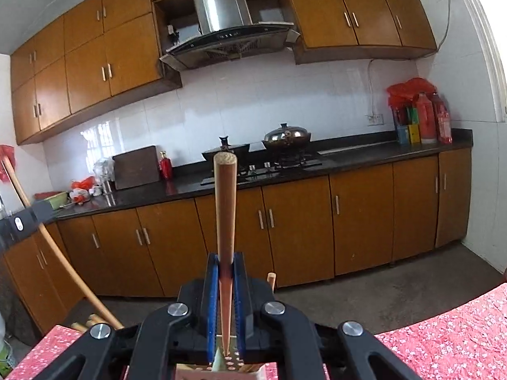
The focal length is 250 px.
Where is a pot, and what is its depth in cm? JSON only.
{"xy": [286, 137], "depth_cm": 144.8}
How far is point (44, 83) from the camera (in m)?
1.552
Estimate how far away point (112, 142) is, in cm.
200.0
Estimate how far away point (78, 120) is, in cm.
183.6
